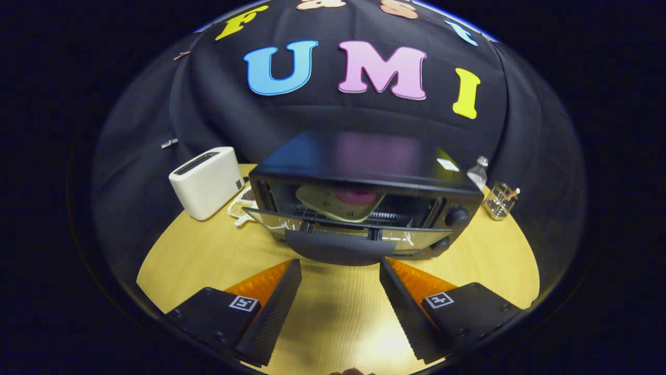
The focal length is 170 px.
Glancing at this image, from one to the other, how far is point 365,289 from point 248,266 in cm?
21.9

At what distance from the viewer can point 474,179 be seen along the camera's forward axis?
12.96 inches

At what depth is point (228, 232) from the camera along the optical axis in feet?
1.105

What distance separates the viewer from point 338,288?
246 mm

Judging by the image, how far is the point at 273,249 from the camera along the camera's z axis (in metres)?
0.307

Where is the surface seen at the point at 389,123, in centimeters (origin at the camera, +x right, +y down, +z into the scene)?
(20.9, -33.1, 61.4)

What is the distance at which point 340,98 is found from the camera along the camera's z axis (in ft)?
1.836

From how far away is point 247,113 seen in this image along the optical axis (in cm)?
57.1

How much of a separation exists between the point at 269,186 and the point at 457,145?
2.732 ft

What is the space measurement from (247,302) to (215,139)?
2.818 ft

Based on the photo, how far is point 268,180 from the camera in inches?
8.50

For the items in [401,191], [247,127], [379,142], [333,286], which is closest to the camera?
[401,191]

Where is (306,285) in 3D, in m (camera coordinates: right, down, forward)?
(-0.054, 0.178, 0.248)

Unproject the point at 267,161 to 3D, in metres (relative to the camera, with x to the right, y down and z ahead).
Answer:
(-0.105, -0.057, 0.234)

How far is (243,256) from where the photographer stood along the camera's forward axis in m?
0.285

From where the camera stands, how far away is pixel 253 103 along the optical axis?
1.808 ft

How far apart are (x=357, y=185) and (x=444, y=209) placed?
0.124 metres

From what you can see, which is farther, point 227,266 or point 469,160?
point 469,160

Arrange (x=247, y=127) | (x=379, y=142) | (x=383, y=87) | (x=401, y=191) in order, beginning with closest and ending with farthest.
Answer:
(x=401, y=191), (x=379, y=142), (x=383, y=87), (x=247, y=127)

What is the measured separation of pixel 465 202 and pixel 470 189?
0.022 meters

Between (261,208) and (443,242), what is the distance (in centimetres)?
30.0

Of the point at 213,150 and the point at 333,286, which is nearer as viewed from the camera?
the point at 333,286
